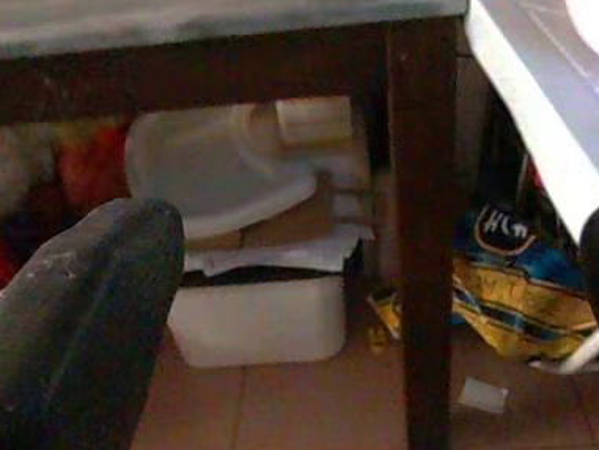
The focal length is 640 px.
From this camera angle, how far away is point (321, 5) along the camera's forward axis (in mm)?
508

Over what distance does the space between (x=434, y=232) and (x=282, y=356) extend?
506 mm

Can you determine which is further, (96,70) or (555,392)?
(555,392)

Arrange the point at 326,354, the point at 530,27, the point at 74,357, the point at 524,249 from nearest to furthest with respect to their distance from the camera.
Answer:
1. the point at 74,357
2. the point at 530,27
3. the point at 524,249
4. the point at 326,354

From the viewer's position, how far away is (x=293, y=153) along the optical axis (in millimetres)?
1093

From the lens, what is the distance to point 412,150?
59.6 centimetres

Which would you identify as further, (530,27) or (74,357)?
(530,27)

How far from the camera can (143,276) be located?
0.085 metres

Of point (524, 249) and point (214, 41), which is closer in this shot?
point (214, 41)

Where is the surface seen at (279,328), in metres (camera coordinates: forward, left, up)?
(1.042, 0.031, -0.165)

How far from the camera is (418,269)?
2.332 ft

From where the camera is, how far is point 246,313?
102.3cm

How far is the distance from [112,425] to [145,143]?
113.9 cm

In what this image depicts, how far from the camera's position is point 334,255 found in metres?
0.958

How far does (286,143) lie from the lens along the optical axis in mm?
1117

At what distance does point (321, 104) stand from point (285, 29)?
0.577m

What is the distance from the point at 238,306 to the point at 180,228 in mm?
916

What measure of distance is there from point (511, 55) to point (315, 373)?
0.779 meters

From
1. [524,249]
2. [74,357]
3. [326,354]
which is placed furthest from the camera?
[326,354]

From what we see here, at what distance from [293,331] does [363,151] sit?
32.6 cm

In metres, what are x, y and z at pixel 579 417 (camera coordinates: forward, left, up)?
(0.948, -0.422, -0.291)

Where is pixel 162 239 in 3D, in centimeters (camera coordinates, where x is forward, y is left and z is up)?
(9.4, 2.0, -0.2)

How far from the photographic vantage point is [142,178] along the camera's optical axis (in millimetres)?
1091
